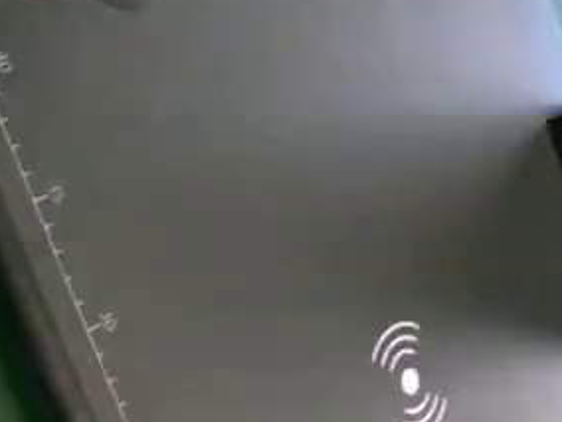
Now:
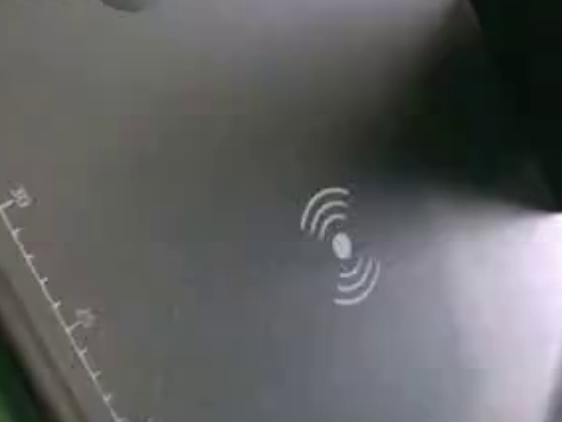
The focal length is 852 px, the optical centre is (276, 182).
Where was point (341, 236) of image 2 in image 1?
[410, 371]
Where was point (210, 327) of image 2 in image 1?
out of view
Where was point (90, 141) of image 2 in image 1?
[177, 268]
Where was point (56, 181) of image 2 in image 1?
[143, 306]
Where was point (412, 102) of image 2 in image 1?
[488, 236]
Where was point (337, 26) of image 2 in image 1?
[420, 159]
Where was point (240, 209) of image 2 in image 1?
[314, 340]
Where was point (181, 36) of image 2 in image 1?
[271, 166]
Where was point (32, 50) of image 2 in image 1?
[132, 177]
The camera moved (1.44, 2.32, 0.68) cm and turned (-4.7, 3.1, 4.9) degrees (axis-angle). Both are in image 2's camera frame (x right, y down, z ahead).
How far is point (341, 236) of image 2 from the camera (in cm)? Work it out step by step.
Match in image 1: (410, 371)
Lens distortion: small
With the camera's turn undone = (410, 371) rotated by (4.7, -3.1, -4.9) degrees = (374, 288)
Shift in y = 288 − 236 = 52 px
Pixels from centre = 288 − 182 = 106 px
Depth = (focal length × move down − pixels from centre × move ahead) / shift = (852 × 2.32 − 106 × 0.68) / 52 = (1976.64 − 72.08) / 52 = 1904.56 / 52 = 36.6 cm
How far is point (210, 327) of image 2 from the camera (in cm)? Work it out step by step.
Match in image 1: out of view, so can't triangulate
Estimated depth ≈ 30.5 cm
